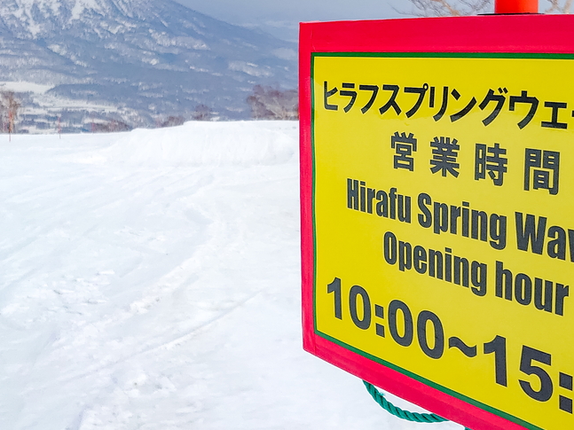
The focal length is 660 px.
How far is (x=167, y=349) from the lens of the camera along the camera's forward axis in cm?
478

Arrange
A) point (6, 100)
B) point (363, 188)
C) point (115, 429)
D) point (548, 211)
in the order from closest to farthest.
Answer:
point (548, 211) → point (363, 188) → point (115, 429) → point (6, 100)

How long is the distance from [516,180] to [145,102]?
259 ft

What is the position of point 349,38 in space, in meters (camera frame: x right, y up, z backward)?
(0.12, 0.35, -1.28)

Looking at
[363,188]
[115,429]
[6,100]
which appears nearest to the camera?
[363,188]

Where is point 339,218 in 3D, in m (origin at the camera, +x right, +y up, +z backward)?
(0.11, 0.00, -1.40)

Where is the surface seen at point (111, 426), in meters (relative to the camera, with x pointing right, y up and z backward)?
(-0.99, -1.18, -3.81)

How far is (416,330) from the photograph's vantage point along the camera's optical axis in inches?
50.6

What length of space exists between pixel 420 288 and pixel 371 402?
3.01 metres

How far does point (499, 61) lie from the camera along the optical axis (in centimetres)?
102

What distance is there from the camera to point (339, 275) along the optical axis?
4.69ft

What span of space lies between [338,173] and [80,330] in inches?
165

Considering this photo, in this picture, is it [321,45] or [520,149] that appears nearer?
[520,149]

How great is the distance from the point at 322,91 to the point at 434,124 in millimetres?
301

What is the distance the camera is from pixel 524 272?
1092 mm

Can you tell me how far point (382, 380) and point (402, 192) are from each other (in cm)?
39

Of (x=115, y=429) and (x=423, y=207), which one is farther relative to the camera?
(x=115, y=429)

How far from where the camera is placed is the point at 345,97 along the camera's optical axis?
4.35 feet

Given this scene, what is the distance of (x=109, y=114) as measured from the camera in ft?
216

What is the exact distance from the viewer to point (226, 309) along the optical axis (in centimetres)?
554

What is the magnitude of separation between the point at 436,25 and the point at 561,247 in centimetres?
42

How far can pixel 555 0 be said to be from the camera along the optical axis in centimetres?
885

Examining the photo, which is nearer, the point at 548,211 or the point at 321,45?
the point at 548,211
